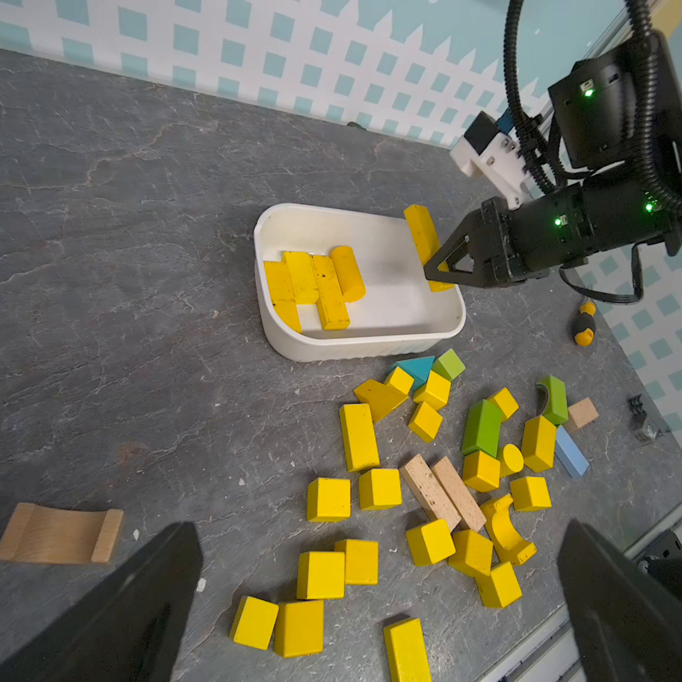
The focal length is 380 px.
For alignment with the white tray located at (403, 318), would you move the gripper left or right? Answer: right
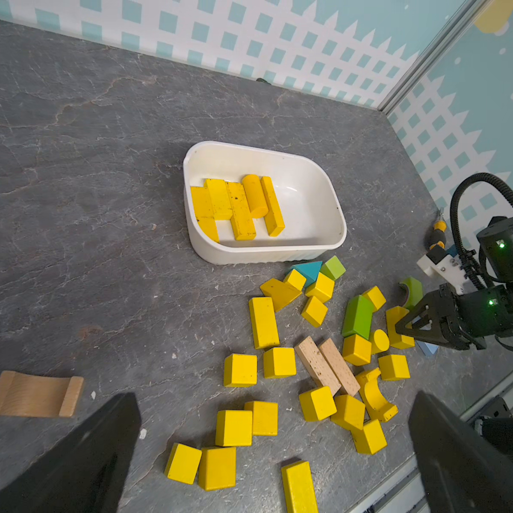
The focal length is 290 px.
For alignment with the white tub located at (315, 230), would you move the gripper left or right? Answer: right
